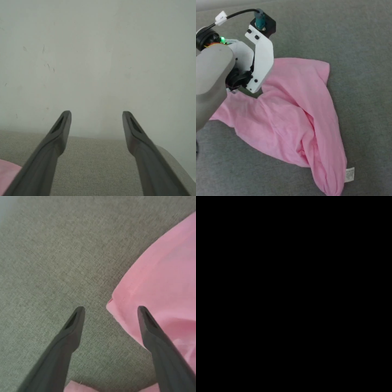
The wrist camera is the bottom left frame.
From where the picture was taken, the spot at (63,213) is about 184 millimeters away.
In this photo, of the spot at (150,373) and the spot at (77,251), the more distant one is the spot at (77,251).
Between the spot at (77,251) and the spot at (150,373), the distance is 163 millimeters.
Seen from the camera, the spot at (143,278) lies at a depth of 147 millimeters.
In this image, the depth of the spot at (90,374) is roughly 151 millimeters.
